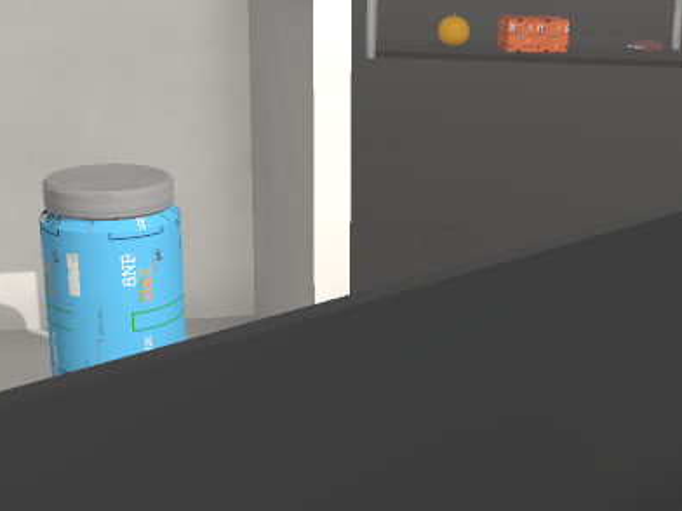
Query: Find the distance between the jar at (x=110, y=263) and the camera. Answer in centimeters. A rough figure will do.
Result: 62 cm.
Query: What's the camera's distance to the spot at (x=124, y=510) (centimeters)? A rough figure will do.
Result: 38 cm.
Query: Need depth of the spot at (x=545, y=350) from the camera. Answer in centimeters. A rough figure will do.
Result: 50 cm.
Query: I'm trying to figure out if the spot at (x=268, y=444) or the spot at (x=387, y=273) is closer to the camera. Which?
Result: The spot at (x=268, y=444).
Query: what is distance of the spot at (x=167, y=94) to the camera
Answer in centimeters. A rough figure will do.
Result: 80 cm.
Query: Kindly provide the distance between the jar at (x=110, y=263) and the spot at (x=167, y=94). Answer in centimeters. A rough figure will do.
Result: 21 cm.
Query: i need the depth for the spot at (x=176, y=13)
Answer in centimeters. A rough figure will do.
Result: 78 cm.
